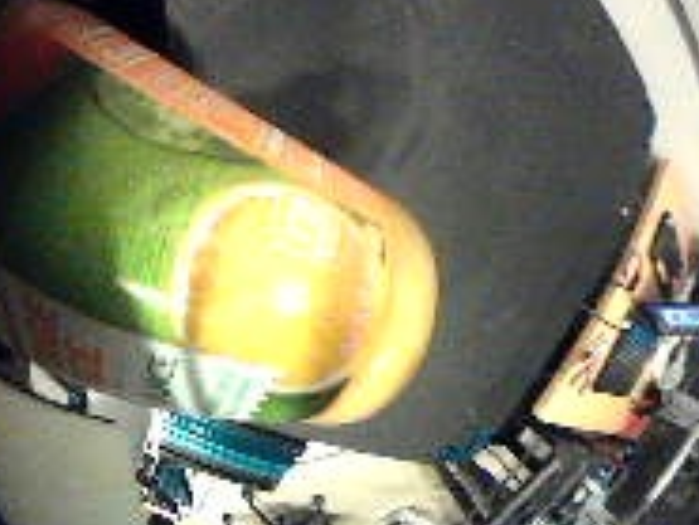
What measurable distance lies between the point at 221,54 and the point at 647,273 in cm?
98.5

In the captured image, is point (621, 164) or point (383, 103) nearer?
point (383, 103)

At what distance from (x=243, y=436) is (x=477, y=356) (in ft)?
1.383

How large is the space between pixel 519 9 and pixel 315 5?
1.032 feet

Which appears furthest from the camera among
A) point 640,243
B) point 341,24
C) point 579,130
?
point 640,243

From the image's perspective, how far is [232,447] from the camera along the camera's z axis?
471 millimetres

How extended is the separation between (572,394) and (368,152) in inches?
28.50

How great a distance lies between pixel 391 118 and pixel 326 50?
4.06 inches

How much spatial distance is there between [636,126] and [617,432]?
113.4cm

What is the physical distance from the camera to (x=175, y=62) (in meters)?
0.231

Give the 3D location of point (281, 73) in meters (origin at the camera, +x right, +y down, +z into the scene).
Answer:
(-0.078, -0.187, 0.255)

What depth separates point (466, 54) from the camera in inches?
11.06

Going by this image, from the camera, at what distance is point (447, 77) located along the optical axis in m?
0.284

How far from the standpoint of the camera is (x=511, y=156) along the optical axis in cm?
32.5

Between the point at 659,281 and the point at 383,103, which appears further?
the point at 659,281

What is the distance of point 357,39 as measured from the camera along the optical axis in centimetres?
25.8

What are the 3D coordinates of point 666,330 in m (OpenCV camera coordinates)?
(1.004, 0.288, 0.569)

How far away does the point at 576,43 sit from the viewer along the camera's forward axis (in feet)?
0.995

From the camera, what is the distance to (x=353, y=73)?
267mm

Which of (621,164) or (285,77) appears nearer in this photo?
(285,77)

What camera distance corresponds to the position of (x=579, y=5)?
286 mm

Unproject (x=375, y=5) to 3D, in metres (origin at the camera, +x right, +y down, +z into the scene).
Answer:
(0.015, -0.293, 0.250)

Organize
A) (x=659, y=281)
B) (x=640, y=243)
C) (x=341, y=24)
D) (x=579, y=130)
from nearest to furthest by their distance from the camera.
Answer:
(x=341, y=24) → (x=579, y=130) → (x=640, y=243) → (x=659, y=281)
